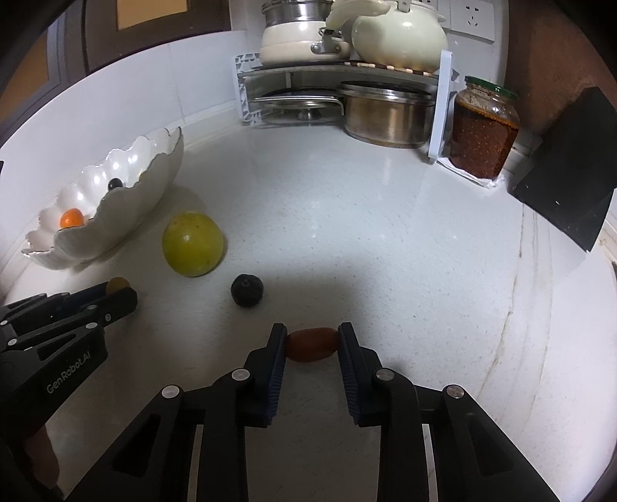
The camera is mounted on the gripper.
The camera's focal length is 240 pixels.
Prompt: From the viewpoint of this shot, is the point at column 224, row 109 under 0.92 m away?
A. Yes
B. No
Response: A

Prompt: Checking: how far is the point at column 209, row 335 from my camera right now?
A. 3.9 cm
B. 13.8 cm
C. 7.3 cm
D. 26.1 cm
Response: B

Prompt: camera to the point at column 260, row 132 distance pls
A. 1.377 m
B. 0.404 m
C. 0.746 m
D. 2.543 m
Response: B

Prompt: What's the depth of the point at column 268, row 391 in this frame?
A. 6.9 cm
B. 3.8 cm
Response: A

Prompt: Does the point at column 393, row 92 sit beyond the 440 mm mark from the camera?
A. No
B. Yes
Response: A

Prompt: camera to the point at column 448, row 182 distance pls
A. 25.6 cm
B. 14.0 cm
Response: A

